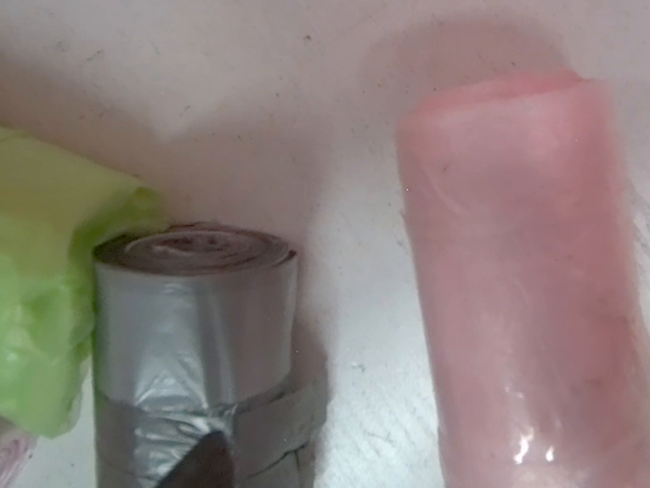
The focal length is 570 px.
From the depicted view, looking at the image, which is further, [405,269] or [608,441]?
[405,269]

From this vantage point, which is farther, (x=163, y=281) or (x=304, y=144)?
(x=304, y=144)

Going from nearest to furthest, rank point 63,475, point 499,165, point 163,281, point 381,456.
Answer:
point 499,165, point 163,281, point 381,456, point 63,475

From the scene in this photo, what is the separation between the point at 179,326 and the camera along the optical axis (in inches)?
5.74

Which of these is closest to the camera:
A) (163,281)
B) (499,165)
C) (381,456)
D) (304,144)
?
(499,165)

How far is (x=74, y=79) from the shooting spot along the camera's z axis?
17.6cm

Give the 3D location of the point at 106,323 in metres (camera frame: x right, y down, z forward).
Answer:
(-0.047, 0.015, 0.150)

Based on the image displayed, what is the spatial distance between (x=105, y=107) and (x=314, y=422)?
0.335 feet

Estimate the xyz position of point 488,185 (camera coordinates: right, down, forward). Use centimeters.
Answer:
(3.5, -1.1, 11.7)

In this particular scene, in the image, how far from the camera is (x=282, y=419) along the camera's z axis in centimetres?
16.5

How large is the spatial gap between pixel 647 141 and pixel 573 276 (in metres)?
0.05

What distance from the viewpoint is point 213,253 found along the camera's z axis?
6.11 inches

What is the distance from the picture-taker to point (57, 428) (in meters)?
0.17

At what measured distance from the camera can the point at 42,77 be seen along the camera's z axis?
0.585 ft

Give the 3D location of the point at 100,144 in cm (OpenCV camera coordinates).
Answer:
(-6.1, -2.8, 18.0)

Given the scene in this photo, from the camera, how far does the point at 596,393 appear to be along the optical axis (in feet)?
0.41

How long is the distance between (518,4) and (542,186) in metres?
0.05

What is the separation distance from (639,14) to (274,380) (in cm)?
12.9

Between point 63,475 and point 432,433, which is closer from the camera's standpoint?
point 432,433

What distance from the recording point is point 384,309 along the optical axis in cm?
17.3

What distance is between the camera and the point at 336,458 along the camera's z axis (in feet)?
0.62

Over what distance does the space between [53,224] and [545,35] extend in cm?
12.6
